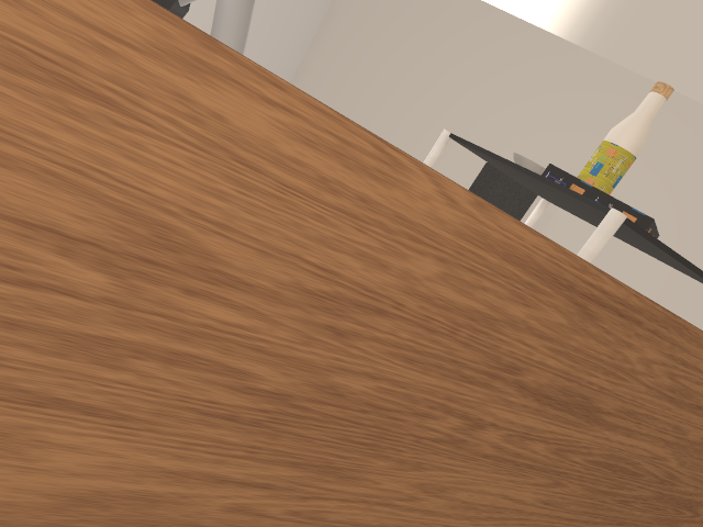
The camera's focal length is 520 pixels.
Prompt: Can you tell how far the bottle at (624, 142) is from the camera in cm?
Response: Approximately 84.4 cm

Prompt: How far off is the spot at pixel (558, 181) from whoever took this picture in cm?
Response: Approximately 70.6 cm

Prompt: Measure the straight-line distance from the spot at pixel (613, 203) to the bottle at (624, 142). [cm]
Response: Approximately 23.7 cm

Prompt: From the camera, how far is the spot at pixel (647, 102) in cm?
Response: Approximately 84.4 cm

